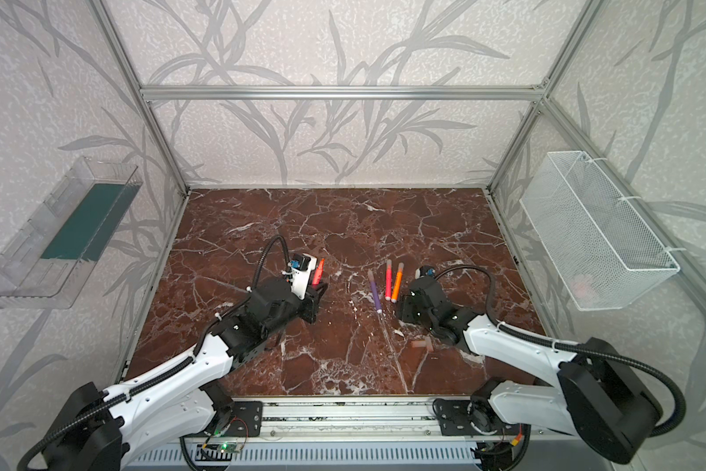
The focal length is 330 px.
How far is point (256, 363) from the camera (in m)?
0.84
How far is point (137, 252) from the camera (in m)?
0.99
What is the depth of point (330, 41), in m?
0.88
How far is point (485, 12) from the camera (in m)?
0.83
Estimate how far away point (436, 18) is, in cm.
83.9
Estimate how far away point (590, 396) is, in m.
0.42
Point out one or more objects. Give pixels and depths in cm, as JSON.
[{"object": "white wire mesh basket", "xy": [603, 250], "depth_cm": 64.2}, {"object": "aluminium base rail", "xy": [312, 419], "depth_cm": 76.6}, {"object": "aluminium frame crossbar", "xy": [322, 93], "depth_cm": 97.1}]
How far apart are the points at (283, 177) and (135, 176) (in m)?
0.57
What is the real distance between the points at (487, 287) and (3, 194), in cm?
116.0
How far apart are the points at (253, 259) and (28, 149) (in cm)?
60.0
